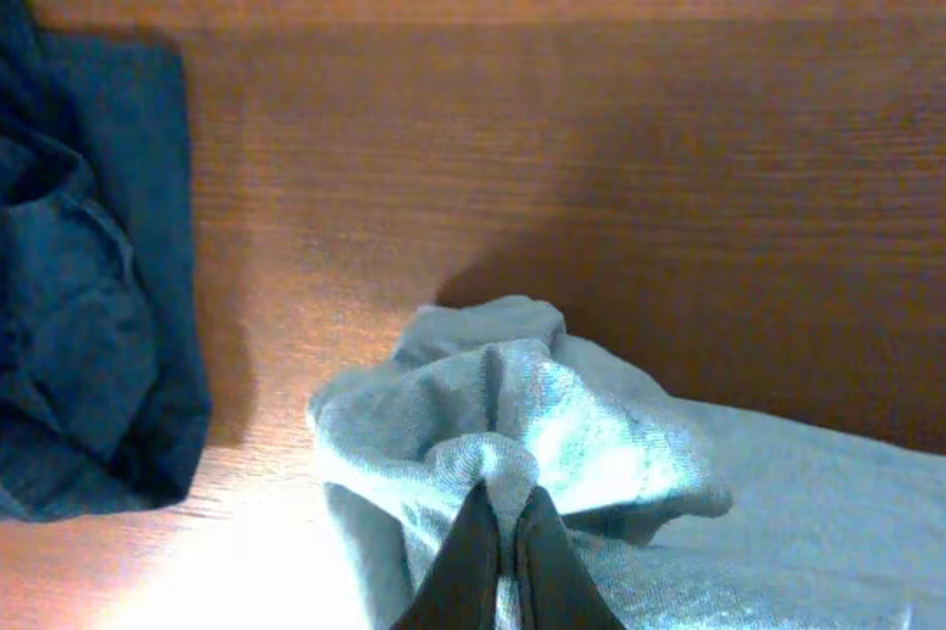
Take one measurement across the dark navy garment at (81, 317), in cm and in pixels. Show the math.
True span ≈ 23.3 cm
Endpoints: (81, 39), (81, 513)
Span in pixels = 513 - 39 = 474 px
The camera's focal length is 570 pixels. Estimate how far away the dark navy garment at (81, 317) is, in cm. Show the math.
Depth = focal length * true span / span in pixels = 570 * 23.3 / 474 = 28.0 cm
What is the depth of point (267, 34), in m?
0.277
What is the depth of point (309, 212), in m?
0.291
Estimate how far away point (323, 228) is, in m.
0.291
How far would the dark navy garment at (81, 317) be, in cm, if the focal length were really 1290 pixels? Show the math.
Depth = focal length * true span / span in pixels = 1290 * 23.3 / 474 = 63.4 cm
